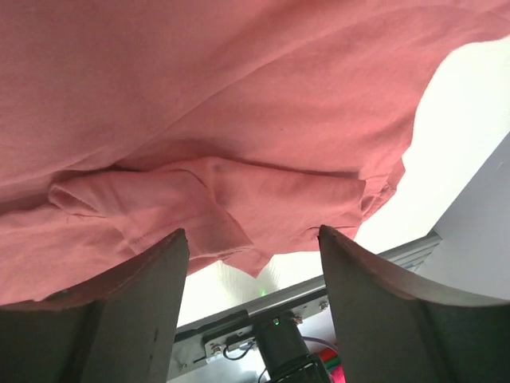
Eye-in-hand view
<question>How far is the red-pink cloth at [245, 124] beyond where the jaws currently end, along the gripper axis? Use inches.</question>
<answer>2.5</answer>
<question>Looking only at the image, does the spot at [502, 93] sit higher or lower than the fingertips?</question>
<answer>higher</answer>
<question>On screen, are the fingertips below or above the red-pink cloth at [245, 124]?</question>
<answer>below</answer>
